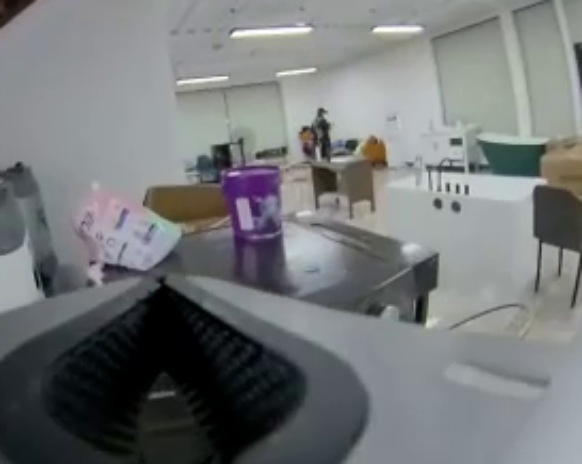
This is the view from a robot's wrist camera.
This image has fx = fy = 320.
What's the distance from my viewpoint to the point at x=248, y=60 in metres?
About 5.08 m.
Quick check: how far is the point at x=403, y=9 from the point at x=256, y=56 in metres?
About 2.48 m.
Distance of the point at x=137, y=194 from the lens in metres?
About 1.67 m.
